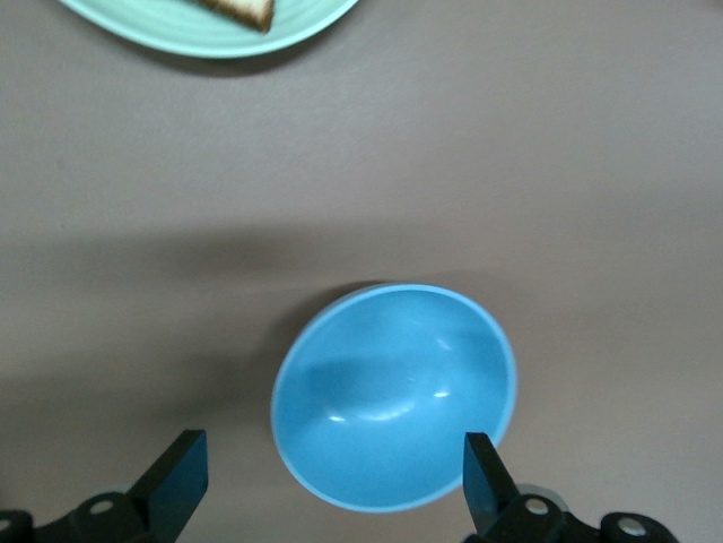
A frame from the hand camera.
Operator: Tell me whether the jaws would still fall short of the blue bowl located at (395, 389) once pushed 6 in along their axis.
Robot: no
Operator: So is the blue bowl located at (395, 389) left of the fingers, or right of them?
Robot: Hmm, right.
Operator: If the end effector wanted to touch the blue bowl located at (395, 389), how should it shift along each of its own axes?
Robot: Move 1.2 in right, 0.8 in down and 4.5 in forward.
